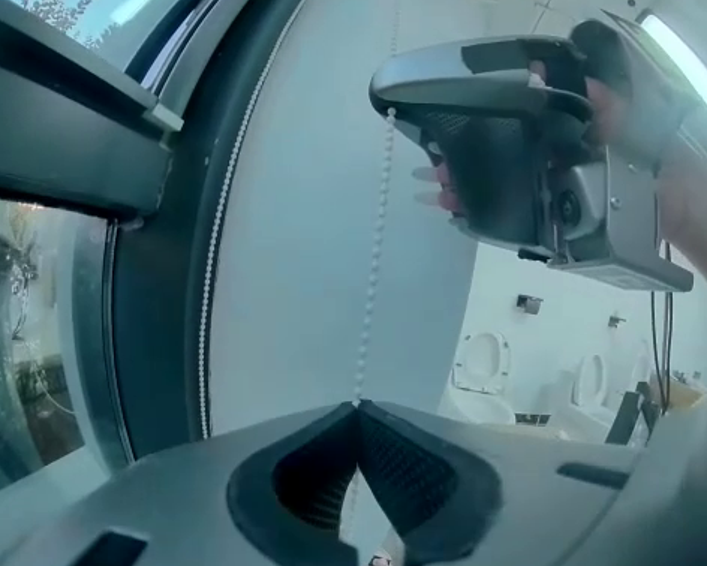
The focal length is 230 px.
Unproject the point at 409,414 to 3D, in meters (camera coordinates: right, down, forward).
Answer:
(0.025, 0.059, 0.091)

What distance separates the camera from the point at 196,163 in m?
0.16

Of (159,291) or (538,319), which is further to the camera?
(538,319)

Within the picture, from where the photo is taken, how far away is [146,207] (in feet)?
0.50

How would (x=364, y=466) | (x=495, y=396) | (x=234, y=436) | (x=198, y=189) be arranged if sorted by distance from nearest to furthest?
1. (x=234, y=436)
2. (x=364, y=466)
3. (x=198, y=189)
4. (x=495, y=396)

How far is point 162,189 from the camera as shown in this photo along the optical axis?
0.16 meters

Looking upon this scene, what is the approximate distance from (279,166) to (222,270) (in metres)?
0.11

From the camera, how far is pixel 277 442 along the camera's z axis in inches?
2.45

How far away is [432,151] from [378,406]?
148 millimetres

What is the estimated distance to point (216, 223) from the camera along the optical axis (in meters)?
0.18

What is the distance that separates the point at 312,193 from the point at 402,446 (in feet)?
0.64

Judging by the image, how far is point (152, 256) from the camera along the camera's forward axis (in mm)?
170

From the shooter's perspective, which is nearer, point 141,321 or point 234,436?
point 234,436

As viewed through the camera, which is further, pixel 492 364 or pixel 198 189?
pixel 492 364

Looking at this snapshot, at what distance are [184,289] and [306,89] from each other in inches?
8.91

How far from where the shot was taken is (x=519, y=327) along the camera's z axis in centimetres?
145.9

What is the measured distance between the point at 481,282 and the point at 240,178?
165.2 centimetres

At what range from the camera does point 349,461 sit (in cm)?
8.8

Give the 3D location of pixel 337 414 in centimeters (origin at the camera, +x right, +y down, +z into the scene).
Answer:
(-0.7, 5.7, 9.0)

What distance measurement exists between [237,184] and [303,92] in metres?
0.12

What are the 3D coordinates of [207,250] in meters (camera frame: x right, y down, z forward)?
(-0.129, -0.030, 0.179)

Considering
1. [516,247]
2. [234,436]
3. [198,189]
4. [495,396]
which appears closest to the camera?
[234,436]

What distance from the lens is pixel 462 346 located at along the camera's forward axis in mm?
1379
